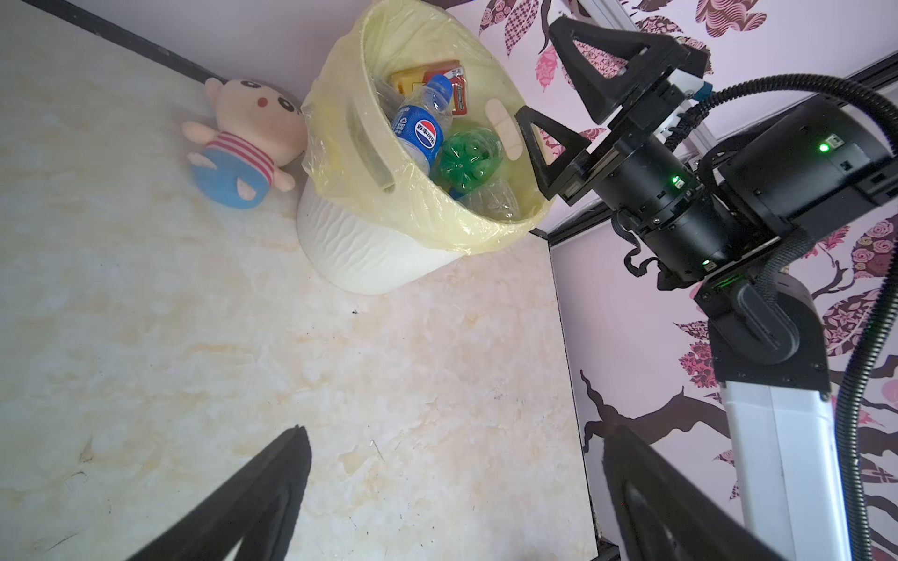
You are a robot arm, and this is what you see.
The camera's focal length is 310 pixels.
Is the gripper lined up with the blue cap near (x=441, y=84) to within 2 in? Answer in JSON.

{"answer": false}

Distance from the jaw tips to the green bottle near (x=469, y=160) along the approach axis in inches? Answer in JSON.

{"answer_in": 11.2}

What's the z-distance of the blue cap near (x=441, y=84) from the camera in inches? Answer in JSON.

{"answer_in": 14.3}

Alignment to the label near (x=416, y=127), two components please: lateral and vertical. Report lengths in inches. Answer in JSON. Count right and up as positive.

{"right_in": -1.3, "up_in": 2.5}

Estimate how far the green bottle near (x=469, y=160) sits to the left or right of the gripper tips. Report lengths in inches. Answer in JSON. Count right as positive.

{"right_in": 0.8}

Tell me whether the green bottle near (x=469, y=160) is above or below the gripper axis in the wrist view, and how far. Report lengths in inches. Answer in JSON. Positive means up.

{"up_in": 1.3}

